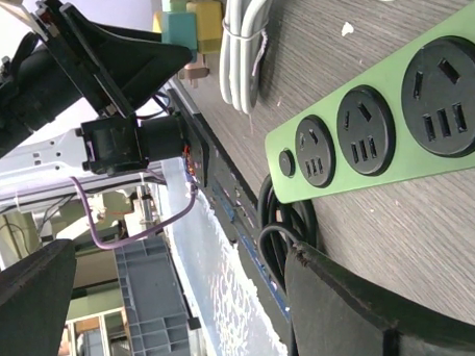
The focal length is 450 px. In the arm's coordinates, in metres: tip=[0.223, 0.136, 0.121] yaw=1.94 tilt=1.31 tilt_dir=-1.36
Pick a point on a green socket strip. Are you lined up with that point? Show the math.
Green socket strip: pixel (458, 95)
Going straight down, the gripper lands at: (471, 189)
Error right in the picture ≈ 0.006 m (measured parallel to the ground, though from here the point appears left of the landing spot)
Error up in the picture ≈ 0.049 m
Picture right, in the arm's axes = (cos(yaw), sin(yaw)) = (cos(1.94), sin(1.94)) = (-0.361, 0.933)
Picture up, in the arm's axes = (-sin(yaw), cos(yaw)) = (-0.933, -0.361)
Move = error right × picture right + error up × picture up = 0.006 × (-0.361, 0.933) + 0.049 × (-0.933, -0.361) = (-0.048, -0.012) m
Target = tip + move = (0.223, 0.136) + (-0.048, -0.012) = (0.175, 0.124) m
Distance to move = √((-0.048)² + (-0.012)²) = 0.049 m
Lined up (within 0.02 m)? 0.049 ≥ 0.02, so no
